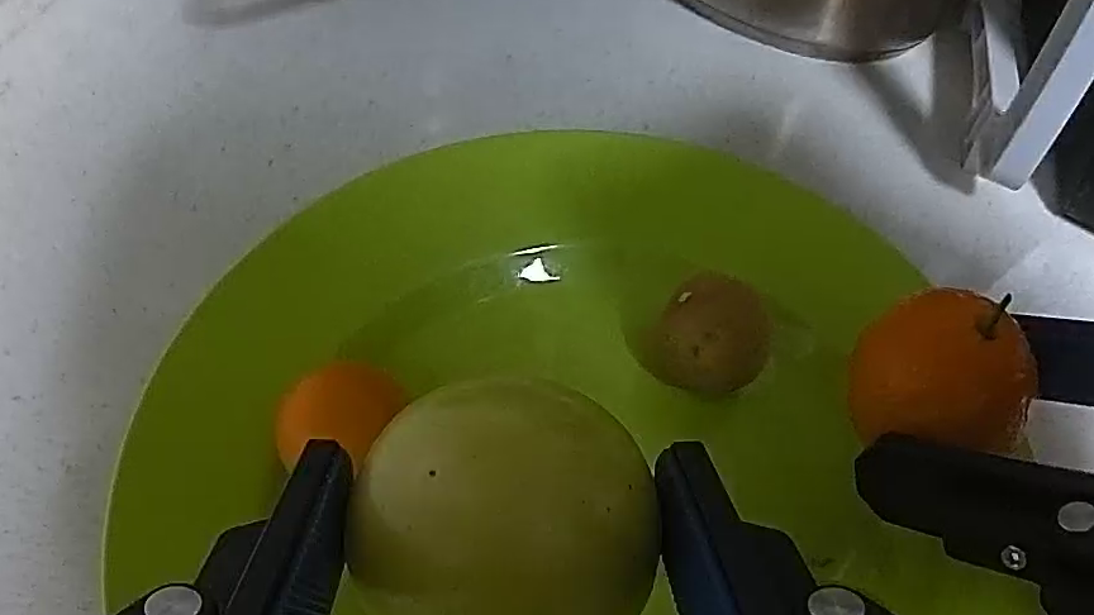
### How does the small orange fruit at pixel [333, 400] compare with the large pale green fruit at pixel [498, 527] in distance from the camera? Pick farther or closer.
[1] farther [2] closer
[1] farther

### Toward the large pale green fruit at pixel [498, 527]: does the small brownish fruit at pixel [703, 332] go closer to the camera or farther from the camera?
[1] closer [2] farther
[1] closer

### From the camera's view, does the large pale green fruit at pixel [498, 527] sit to the right or to the left of the small orange fruit at pixel [333, 400]?
[1] left [2] right
[2] right

### To bring the small brownish fruit at pixel [703, 332] to the small orange fruit at pixel [333, 400], should the robot move it toward the left or the right side of the image?
[1] right [2] left
[2] left

### Looking at the gripper camera image, is the small brownish fruit at pixel [703, 332] wider than 60 millimeters?
[1] Yes [2] No
[2] No

